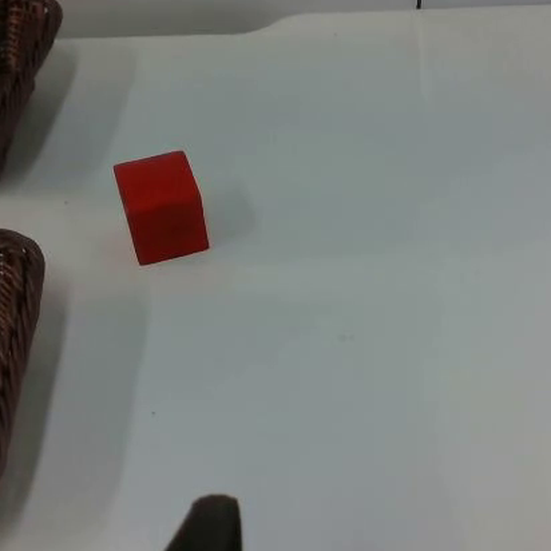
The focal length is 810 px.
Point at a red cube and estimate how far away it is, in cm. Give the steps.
Pixel: (161, 206)
Edge pixels: (150, 157), (175, 257)
Size in pixels = sqrt((175 - 150)^2 + (257 - 157)^2) = 103 px
Real size: about 6.7 cm
Depth = focal length * real size / size in pixels = 810 * 6.7 / 103 = 52.7 cm
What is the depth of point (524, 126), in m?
0.618
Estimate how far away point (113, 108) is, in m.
0.662
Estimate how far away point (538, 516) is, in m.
0.415
